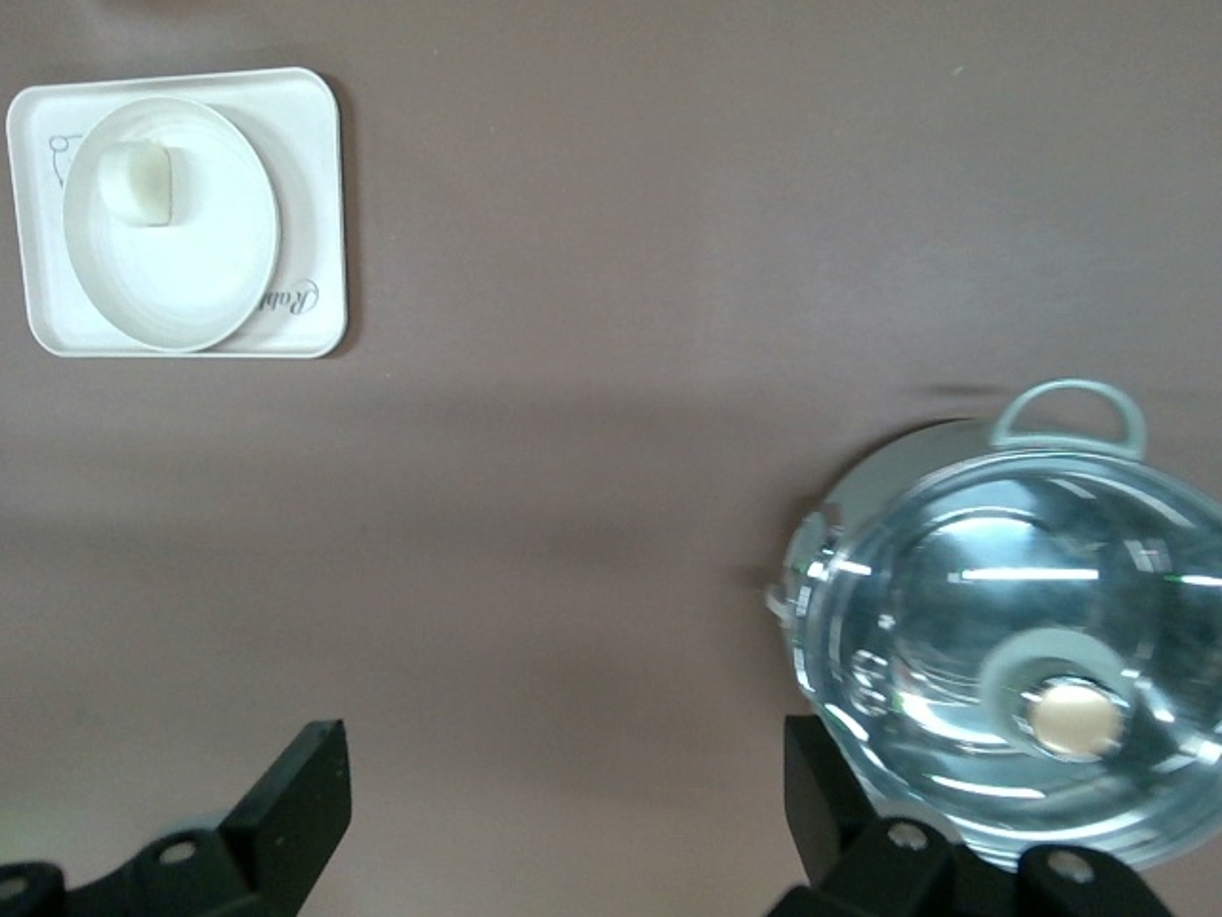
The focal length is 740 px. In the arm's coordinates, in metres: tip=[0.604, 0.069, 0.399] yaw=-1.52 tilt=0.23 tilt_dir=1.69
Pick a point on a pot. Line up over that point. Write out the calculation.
Pot: pixel (995, 602)
Spot straight below the gripper: (716, 472)
Gap right in the image ~ 0.185 m
Gap up in the image ~ -0.078 m
Image right, in the arm's axes = (cos(yaw), sin(yaw)) = (cos(-1.52), sin(-1.52)) = (0.051, -0.999)
Image up, in the arm's axes = (-sin(yaw), cos(yaw)) = (0.999, 0.051)
Move = gap right * image right + gap up * image up = 0.185 * (0.051, -0.999) + (-0.078) * (0.999, 0.051) = (-0.068, -0.189) m
Goal = tip + move = (0.604, 0.069) + (-0.068, -0.189) = (0.536, -0.120) m
Length of the move = sqrt((-0.068)**2 + (-0.189)**2) = 0.201 m
Lined up already (within 0.02 m)? 0.201 >= 0.02, so no
